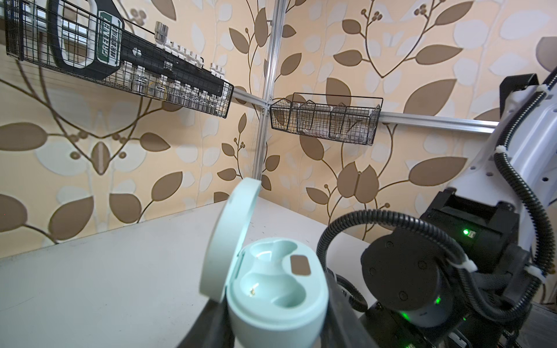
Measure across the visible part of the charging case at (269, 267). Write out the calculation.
Actual size ≈ 4.3 cm
Opposite edges: (227, 301), (302, 243)
Apparent size = √((302 − 227)² + (301 − 243)²) = 95 px
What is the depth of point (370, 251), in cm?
18.4
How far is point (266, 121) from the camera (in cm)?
94.0
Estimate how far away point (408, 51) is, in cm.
63.3
